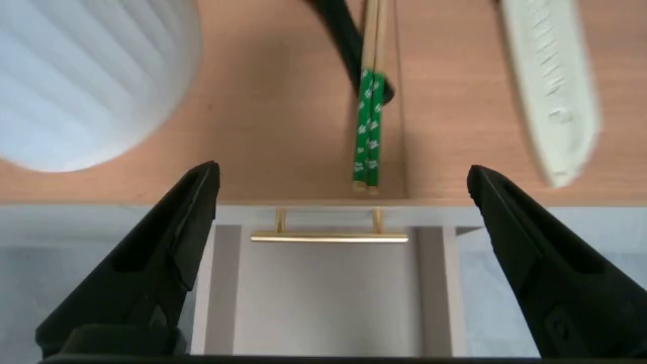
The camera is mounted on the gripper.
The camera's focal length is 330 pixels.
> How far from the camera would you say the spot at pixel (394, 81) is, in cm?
Maybe 24.5cm.
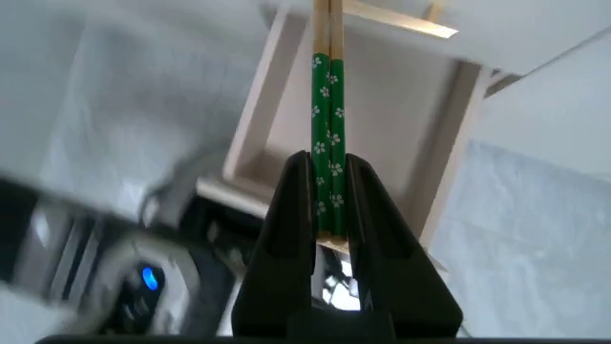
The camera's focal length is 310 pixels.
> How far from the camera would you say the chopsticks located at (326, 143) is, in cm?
Maybe 12.6cm.
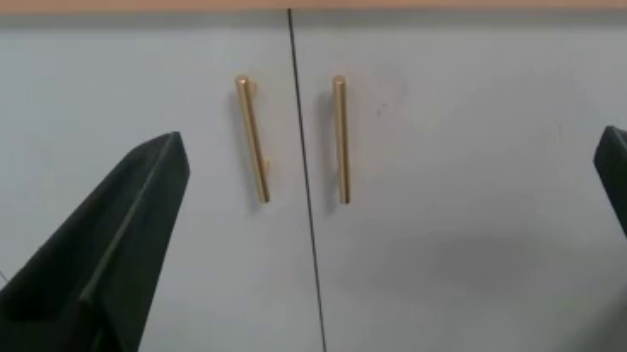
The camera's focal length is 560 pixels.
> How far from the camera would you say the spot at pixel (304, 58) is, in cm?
Maybe 47.2cm.
